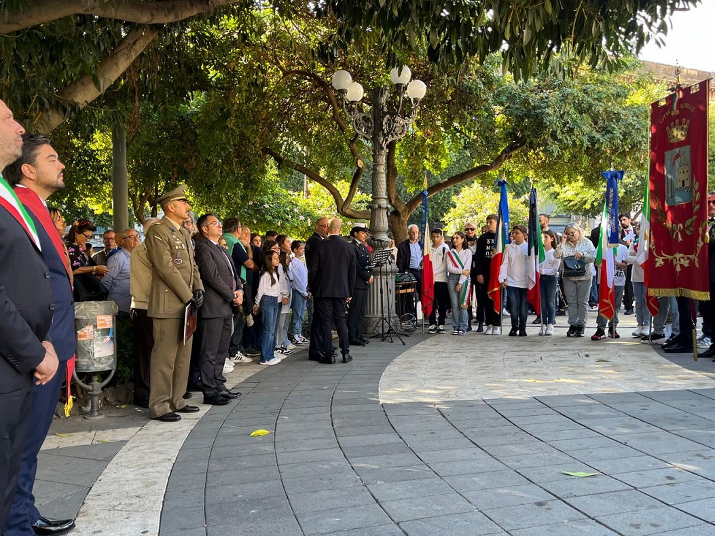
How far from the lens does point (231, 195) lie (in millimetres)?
20146

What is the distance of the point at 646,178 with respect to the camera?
35.7 ft

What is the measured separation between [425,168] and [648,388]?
1483 centimetres

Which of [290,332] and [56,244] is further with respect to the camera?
[290,332]

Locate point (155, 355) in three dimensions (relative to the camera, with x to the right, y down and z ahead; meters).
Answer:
(-1.85, 0.80, 6.73)

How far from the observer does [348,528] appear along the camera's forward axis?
3964mm

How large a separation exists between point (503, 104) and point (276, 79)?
5.78 metres

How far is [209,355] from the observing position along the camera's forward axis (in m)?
7.45

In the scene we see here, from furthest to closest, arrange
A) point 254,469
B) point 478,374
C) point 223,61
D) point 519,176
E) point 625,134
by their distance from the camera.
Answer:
point 519,176
point 625,134
point 223,61
point 478,374
point 254,469

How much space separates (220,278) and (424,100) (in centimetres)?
1230

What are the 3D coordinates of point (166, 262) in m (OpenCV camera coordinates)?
(-1.73, -0.05, 6.63)

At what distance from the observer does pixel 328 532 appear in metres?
3.92

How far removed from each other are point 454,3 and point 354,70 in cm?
919

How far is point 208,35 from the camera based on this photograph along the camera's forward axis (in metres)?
14.1

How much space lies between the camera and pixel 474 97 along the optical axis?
17994mm

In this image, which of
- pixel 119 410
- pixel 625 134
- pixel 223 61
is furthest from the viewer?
pixel 625 134

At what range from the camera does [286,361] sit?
10.4m

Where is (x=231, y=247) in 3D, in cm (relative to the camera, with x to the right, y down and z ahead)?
(-175, -28, 1024)

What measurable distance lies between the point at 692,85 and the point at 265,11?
36.4ft

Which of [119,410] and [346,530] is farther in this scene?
[119,410]

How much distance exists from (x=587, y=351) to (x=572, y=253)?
2.25 metres

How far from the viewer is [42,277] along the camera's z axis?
10.4ft

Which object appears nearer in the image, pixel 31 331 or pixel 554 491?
pixel 31 331
